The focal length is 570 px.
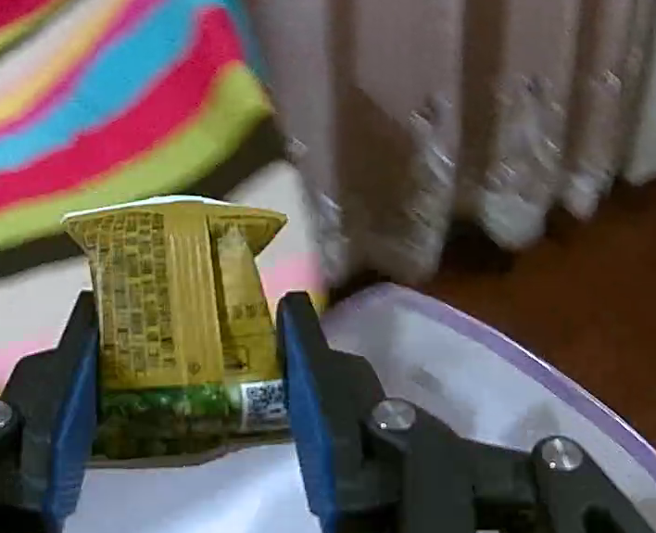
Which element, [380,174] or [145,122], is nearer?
[145,122]

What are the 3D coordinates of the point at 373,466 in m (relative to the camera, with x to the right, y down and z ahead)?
(0.008, 0.030, 0.082)

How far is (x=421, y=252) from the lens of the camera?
0.976m

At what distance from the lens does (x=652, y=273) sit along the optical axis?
1095 millimetres

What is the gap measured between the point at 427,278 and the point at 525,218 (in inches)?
8.44

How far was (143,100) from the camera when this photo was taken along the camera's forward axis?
39.3 cm

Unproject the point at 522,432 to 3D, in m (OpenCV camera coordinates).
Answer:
(0.106, 0.090, 0.282)

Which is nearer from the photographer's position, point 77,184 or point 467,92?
point 77,184

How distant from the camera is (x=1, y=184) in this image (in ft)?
1.209

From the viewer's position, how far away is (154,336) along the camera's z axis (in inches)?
4.38

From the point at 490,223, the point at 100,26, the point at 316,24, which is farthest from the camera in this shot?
the point at 490,223

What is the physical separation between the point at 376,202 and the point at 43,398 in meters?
0.828

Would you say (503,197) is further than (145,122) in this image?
Yes

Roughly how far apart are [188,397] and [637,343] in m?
1.084

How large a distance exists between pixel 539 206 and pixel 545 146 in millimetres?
119

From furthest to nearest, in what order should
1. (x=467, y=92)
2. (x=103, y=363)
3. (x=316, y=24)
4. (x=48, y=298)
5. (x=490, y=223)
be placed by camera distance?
(x=490, y=223) > (x=467, y=92) > (x=316, y=24) > (x=48, y=298) > (x=103, y=363)

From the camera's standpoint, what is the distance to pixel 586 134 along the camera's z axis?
0.974 meters

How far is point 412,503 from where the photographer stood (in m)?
0.071

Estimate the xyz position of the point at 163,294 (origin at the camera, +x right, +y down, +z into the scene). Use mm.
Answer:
(-34, 6, 115)

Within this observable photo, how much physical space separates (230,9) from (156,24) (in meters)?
0.064

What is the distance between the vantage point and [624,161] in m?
1.159

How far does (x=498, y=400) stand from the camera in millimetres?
296

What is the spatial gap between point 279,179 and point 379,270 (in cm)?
67.8
